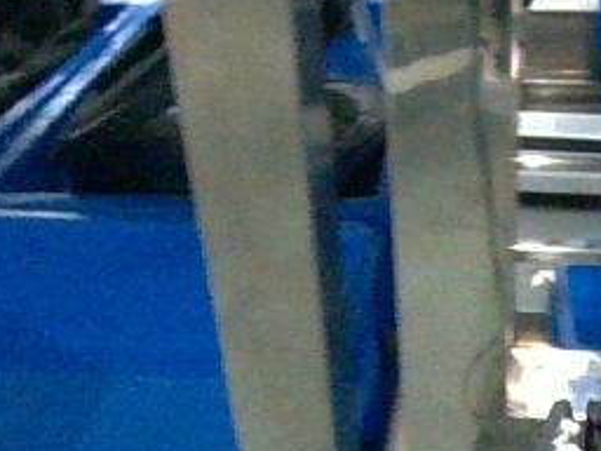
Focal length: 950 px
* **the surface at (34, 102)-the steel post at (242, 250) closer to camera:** steel post at (242, 250)
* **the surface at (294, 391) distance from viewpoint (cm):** 35.7
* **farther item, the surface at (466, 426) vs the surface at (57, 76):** surface at (57, 76)
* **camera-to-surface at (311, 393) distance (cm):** 35.6
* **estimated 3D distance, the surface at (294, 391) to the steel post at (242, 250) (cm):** 6.1
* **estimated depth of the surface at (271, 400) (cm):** 36.2
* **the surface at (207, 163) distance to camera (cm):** 31.7
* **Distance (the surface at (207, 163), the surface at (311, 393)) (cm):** 9.7
